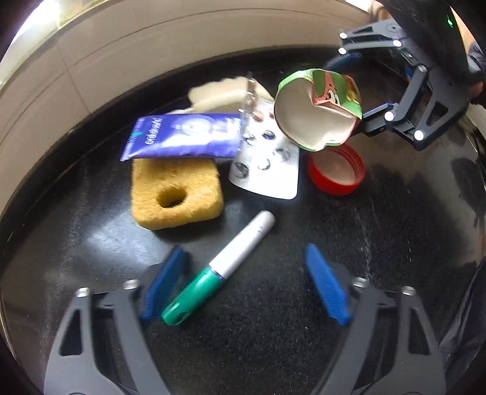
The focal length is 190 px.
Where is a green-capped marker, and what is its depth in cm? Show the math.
Location: (219, 269)
Edge pixels: (211, 261), (228, 277)
Span in pixels = sqrt((228 - 211)^2 + (277 - 261)^2) = 23 px
Physical span: about 1.4 cm
Depth = focal length * physical span / span in pixels = 190 * 1.4 / 23 = 11.6 cm
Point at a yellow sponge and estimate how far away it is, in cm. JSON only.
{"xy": [176, 194], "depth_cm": 12.2}
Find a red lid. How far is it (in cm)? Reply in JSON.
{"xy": [336, 170], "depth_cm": 14.2}
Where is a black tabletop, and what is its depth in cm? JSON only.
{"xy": [380, 243], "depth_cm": 11.9}
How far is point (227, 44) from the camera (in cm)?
20.7
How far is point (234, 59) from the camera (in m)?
0.23
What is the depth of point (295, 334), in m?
0.09
